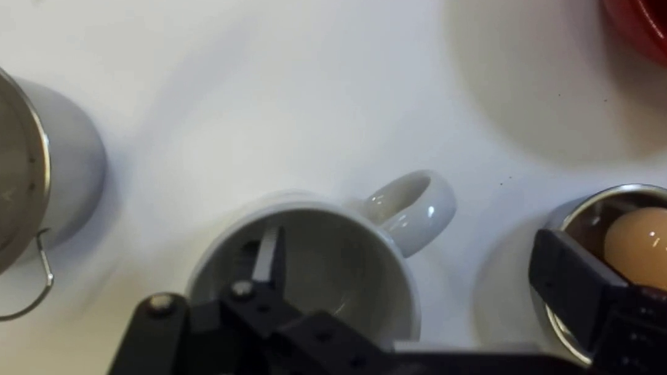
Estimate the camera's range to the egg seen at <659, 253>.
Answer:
0.222 m
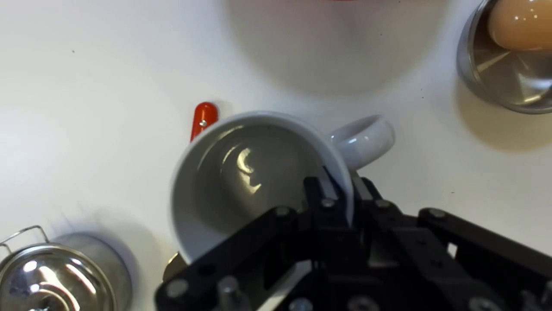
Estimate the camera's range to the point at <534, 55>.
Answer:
0.233 m
